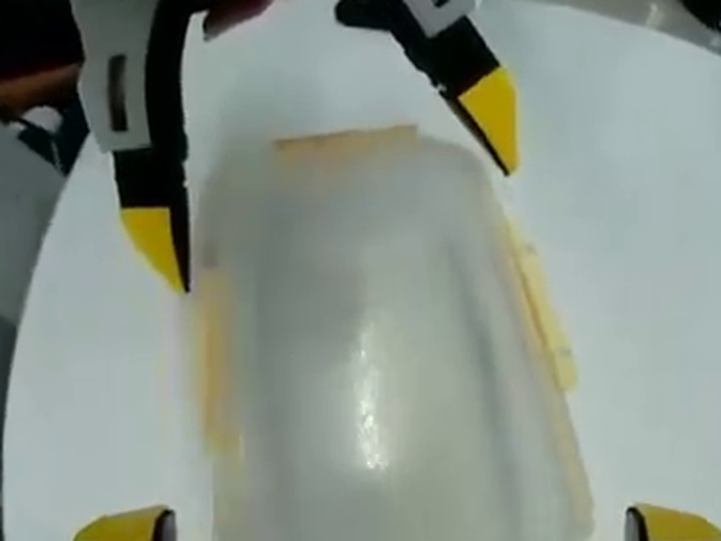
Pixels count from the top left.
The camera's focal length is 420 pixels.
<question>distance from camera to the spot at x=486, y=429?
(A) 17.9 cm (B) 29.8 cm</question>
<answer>A</answer>
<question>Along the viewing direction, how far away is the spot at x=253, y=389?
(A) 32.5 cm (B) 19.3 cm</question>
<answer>B</answer>
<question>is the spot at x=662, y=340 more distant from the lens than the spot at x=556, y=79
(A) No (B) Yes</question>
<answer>A</answer>
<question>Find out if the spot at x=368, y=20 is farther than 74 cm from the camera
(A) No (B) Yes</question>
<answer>A</answer>
